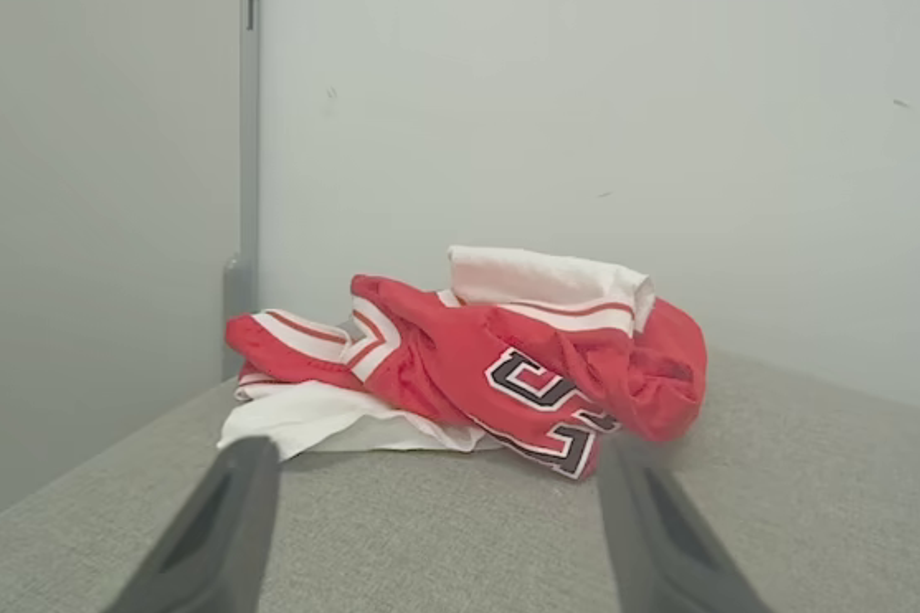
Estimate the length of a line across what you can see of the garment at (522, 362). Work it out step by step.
True span ≈ 25.0 cm
Endpoints: (226, 338), (703, 377)
Span in the image = sqrt((703 - 226)^2 + (377 - 338)^2) = 479 px
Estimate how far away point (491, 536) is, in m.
0.338
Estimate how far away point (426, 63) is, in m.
0.768
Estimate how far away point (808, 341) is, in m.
0.695
